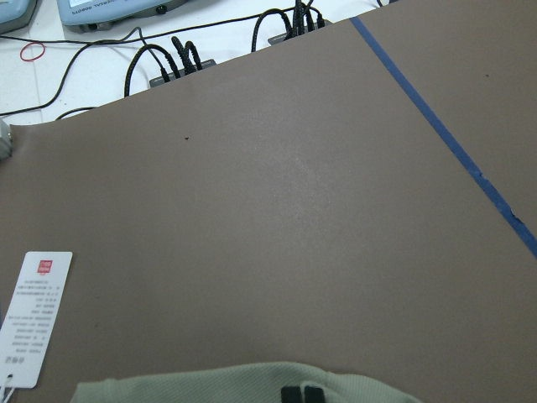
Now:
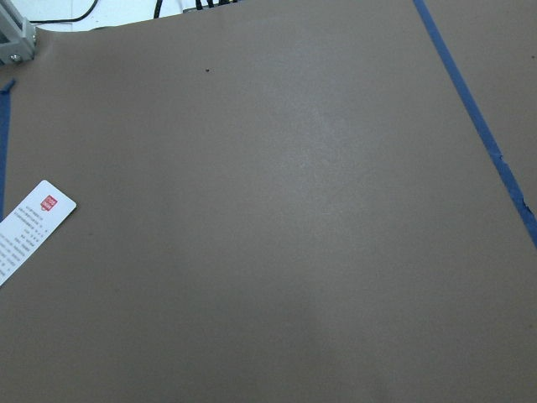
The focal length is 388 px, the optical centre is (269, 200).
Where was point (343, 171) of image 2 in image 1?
[337, 214]
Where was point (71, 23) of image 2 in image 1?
[40, 110]
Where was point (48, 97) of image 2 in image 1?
[31, 191]
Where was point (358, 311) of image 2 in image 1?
[382, 353]
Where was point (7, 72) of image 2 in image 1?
out of view
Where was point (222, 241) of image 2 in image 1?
[233, 306]
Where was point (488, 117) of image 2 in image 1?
[461, 139]
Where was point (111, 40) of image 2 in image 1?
[86, 125]
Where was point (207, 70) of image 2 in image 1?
[187, 138]
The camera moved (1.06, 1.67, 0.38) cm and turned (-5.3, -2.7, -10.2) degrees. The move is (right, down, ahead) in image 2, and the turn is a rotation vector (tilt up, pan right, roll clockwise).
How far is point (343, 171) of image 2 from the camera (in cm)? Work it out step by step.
Match in image 1: (337, 214)
Lens distortion: small
Without the rotation = (337, 214) rotated by (5.3, 2.7, 10.2) degrees = (355, 192)
Shift in y = 192 - 171 = 21 px
Pixels from centre = 192 - 200 = -8 px
Depth = (focal length · move down - pixels from centre · move ahead) / shift = (388 · 1.67 - (-8) · 0.38) / 21 = (647.96 - (-3.04)) / 21 = 651 / 21 = 31.0 cm
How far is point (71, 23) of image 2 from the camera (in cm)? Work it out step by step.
Match in image 1: (40, 110)
Lens distortion: small
Without the rotation = (40, 110) rotated by (5.3, 2.7, 10.2) degrees = (80, 36)
Shift in y = 36 - 23 = 13 px
Pixels from centre = 36 - 200 = -164 px
Depth = (focal length · move down - pixels from centre · move ahead) / shift = (388 · 1.67 - (-164) · 0.38) / 13 = (647.96 - (-62.32)) / 13 = 710.28 / 13 = 54.6 cm
